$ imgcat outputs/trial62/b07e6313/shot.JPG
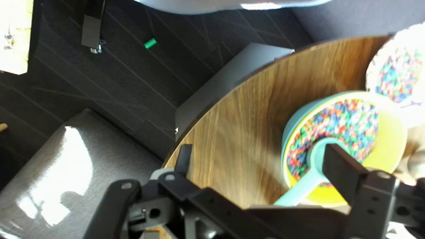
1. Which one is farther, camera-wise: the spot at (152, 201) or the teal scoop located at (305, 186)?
teal scoop located at (305, 186)
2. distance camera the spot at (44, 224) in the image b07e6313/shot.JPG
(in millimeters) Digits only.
1087
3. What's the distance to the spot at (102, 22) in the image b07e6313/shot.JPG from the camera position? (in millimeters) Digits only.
1188
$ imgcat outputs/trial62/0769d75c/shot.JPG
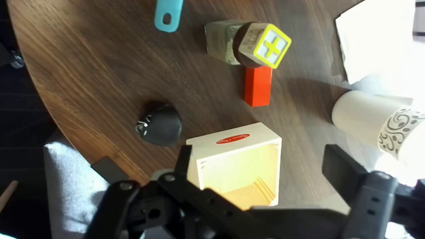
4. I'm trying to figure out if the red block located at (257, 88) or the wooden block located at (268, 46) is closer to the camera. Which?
wooden block
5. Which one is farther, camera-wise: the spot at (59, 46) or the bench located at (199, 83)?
bench located at (199, 83)
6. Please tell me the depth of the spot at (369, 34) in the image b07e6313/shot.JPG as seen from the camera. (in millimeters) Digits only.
1037
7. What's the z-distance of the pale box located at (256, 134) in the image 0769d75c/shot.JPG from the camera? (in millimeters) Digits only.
377
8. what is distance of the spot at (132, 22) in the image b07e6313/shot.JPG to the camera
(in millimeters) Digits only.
1212
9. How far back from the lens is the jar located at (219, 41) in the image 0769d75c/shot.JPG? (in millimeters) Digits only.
279
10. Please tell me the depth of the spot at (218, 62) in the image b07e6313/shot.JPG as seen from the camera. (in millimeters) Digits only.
1353
